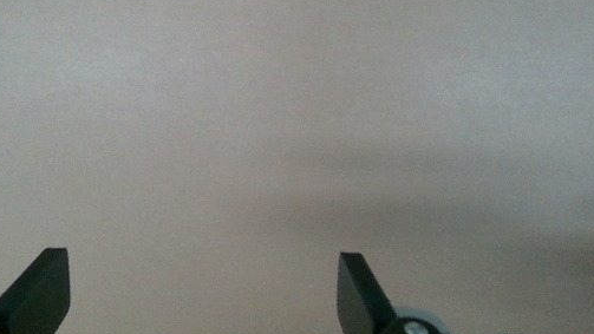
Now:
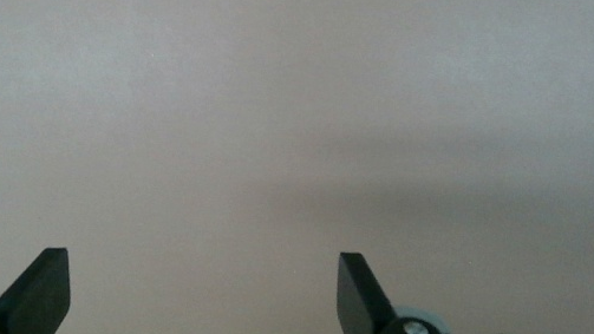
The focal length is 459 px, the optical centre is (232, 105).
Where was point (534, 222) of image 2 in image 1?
[556, 248]
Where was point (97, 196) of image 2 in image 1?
[116, 198]
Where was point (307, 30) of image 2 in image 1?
[337, 42]
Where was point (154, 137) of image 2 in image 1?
[177, 142]
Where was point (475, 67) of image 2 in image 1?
[503, 90]
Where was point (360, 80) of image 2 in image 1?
[388, 96]
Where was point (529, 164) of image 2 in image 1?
[553, 190]
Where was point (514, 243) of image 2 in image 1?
[534, 269]
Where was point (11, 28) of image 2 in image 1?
[39, 25]
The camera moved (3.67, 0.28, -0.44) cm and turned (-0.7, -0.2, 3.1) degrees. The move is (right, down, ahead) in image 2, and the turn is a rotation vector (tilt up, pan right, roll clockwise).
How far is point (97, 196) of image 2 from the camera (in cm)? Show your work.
Same point in image 1: (116, 198)
Lens distortion: small
Corrected for the turn = (116, 198) rotated by (0.7, 0.2, -3.1) degrees = (123, 198)
Disparity in x = 123 − 97 = 26 px
Pixels from centre = 123 − 232 = -109 px
Depth = (focal length × move right − pixels from centre × move ahead) ÷ disparity = (459 × 3.67 − (-109) × (-0.44)) ÷ 26 = (1684.53 − 47.96) ÷ 26 = 1636.57 ÷ 26 = 62.9 cm
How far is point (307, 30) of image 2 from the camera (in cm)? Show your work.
Same point in image 1: (337, 42)
Lens distortion: small
Corrected for the turn = (337, 42) rotated by (0.7, 0.2, -3.1) degrees = (335, 31)
Disparity in x = 335 − 307 = 28 px
Pixels from centre = 335 − 232 = 103 px
Depth = (focal length × move right − pixels from centre × move ahead) ÷ disparity = (459 × 3.67 − 103 × (-0.44)) ÷ 28 = (1684.53 − (-45.32)) ÷ 28 = 1729.85 ÷ 28 = 61.8 cm
